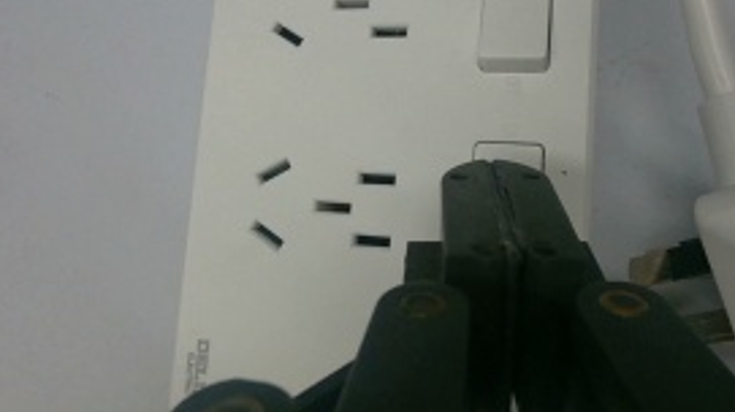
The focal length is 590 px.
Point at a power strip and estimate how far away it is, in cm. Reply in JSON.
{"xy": [402, 60], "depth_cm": 12.3}
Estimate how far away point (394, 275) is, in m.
0.118
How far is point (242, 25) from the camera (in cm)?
13.4
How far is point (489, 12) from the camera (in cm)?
11.9
